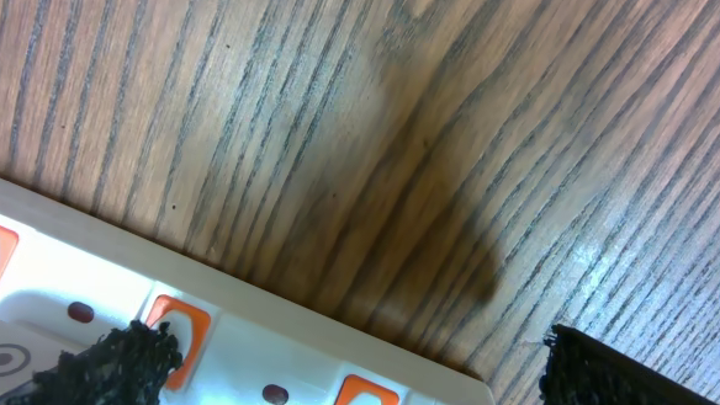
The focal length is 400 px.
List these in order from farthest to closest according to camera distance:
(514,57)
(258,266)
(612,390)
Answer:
(258,266) → (514,57) → (612,390)

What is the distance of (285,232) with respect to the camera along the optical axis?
0.118 metres

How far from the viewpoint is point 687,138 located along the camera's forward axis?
10.3cm

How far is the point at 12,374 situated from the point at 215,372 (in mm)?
41

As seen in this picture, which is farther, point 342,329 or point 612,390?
point 342,329

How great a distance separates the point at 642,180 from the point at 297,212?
0.095m

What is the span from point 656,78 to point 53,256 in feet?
0.530

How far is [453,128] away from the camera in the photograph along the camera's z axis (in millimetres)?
107

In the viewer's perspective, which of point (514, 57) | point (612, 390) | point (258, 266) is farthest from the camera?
point (258, 266)

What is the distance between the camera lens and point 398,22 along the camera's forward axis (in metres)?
0.102

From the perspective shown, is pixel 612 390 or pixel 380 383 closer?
pixel 612 390

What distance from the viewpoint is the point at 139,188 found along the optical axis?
119mm

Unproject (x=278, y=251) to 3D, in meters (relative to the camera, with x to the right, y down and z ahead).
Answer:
(-0.025, 0.015, 0.120)

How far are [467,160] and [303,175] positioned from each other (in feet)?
0.150

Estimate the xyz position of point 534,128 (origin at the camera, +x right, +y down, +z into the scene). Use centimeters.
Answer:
(4.6, -2.0, 10.5)

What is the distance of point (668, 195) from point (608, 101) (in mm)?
31

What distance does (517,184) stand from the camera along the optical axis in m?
0.109

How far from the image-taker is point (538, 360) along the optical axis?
0.399ft

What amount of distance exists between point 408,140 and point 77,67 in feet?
0.312

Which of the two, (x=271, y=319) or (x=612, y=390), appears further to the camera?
(x=271, y=319)

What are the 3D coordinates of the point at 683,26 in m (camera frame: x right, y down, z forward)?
(0.079, -0.043, 0.097)

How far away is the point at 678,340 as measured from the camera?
11.6 cm

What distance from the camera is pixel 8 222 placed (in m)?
0.104
